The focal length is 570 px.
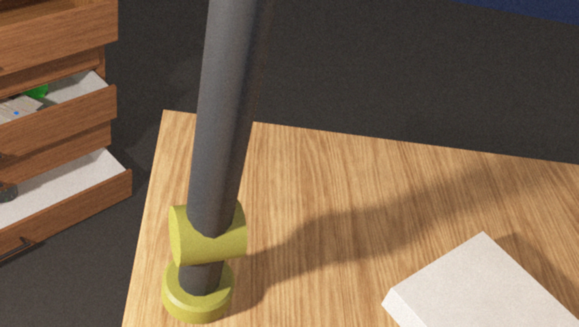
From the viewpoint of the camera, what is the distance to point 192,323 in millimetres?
653

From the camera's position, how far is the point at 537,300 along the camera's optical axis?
2.419ft

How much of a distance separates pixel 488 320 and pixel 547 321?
0.082 meters

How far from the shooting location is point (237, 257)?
0.601 meters

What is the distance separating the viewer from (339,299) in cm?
72.3

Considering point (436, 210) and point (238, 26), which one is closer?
point (238, 26)

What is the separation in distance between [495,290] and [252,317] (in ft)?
1.035

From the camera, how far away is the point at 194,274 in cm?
61.6

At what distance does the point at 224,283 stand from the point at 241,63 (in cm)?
32.4

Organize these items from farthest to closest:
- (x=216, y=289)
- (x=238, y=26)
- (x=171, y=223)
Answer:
(x=216, y=289)
(x=171, y=223)
(x=238, y=26)

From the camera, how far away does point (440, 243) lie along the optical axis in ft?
2.710

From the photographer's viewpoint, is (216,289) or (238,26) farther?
(216,289)

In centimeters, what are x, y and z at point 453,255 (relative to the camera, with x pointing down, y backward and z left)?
(12.4, -76.2, -22.0)

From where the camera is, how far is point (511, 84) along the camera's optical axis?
9.007 ft

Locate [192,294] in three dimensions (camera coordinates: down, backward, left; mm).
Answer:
(149, -643, 109)

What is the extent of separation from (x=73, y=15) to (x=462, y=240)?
0.985 metres

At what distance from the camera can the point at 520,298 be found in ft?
2.408

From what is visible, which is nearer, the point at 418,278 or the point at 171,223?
the point at 171,223

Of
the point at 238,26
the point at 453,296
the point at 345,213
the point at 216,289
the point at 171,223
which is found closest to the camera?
the point at 238,26

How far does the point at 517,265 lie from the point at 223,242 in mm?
429

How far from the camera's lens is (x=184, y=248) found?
0.563 m

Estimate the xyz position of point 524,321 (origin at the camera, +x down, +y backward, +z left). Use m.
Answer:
(0.197, -0.709, -0.293)

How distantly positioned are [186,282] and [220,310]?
0.181 ft
